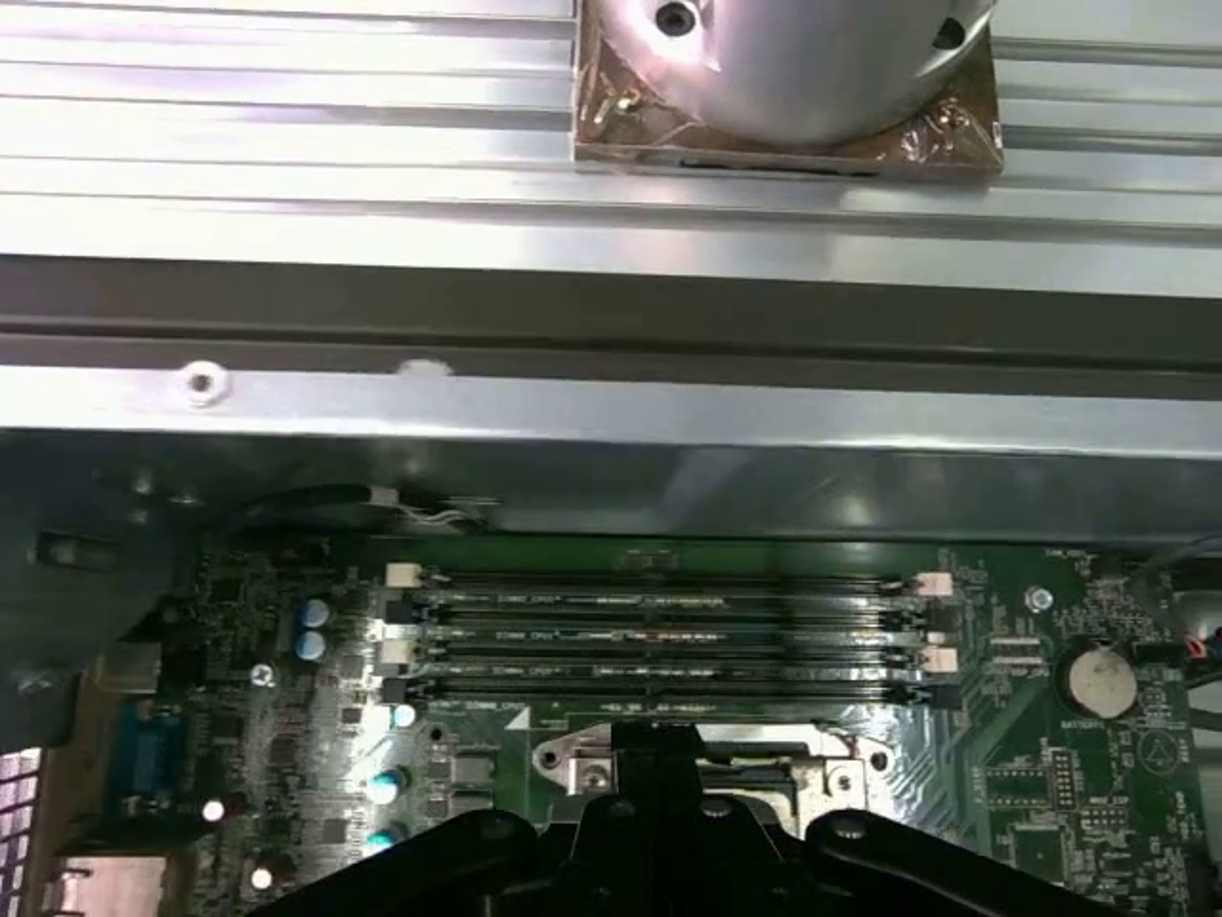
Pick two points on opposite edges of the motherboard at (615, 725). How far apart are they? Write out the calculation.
True size ≈ 30.8 cm
Opposite edges: (121, 726), (1188, 724)
Apparent size = √((1188 - 121)² + (726 - 724)²) = 1067 px
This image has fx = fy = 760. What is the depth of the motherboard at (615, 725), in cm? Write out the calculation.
Distance = focal length · true size / apparent size = 760 · 30.8 / 1067 = 21.9 cm
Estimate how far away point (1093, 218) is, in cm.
28.5
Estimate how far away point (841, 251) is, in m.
0.279
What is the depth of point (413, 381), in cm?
8.1
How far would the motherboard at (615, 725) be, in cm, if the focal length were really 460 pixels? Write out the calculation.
Distance = focal length · true size / apparent size = 460 · 30.8 / 1067 = 13.3 cm
